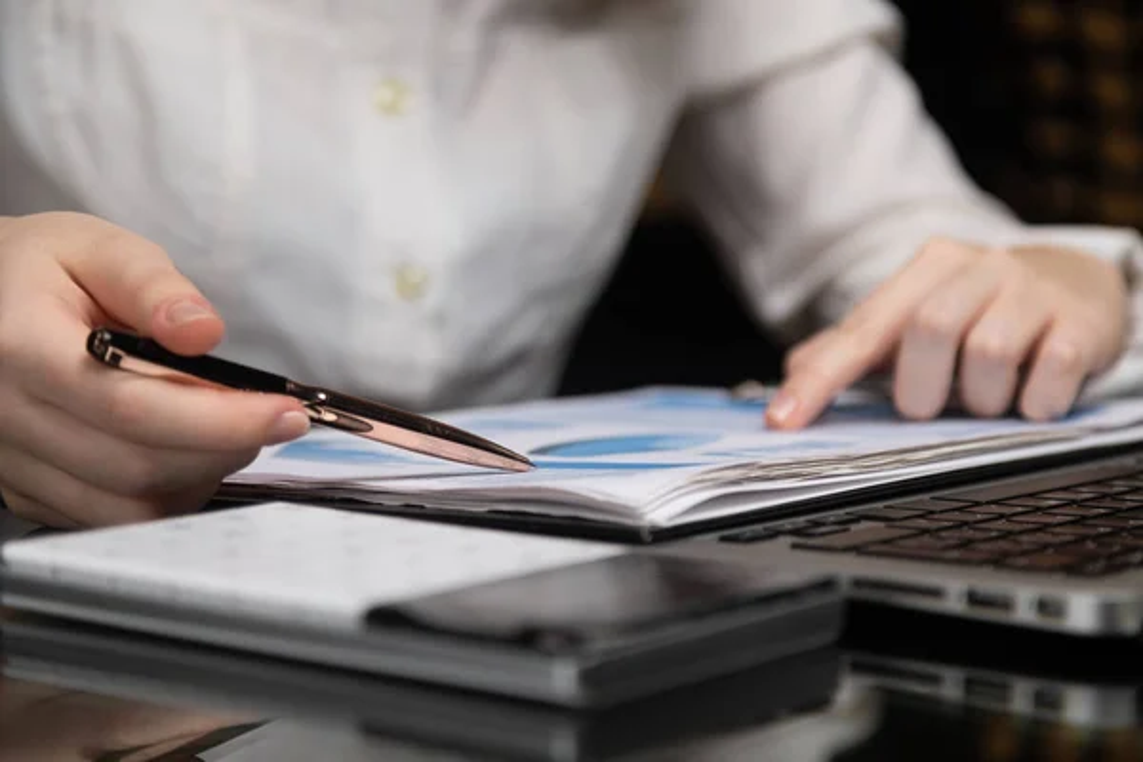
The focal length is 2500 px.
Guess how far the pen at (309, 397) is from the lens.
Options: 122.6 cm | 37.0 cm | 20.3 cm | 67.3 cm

67.3 cm

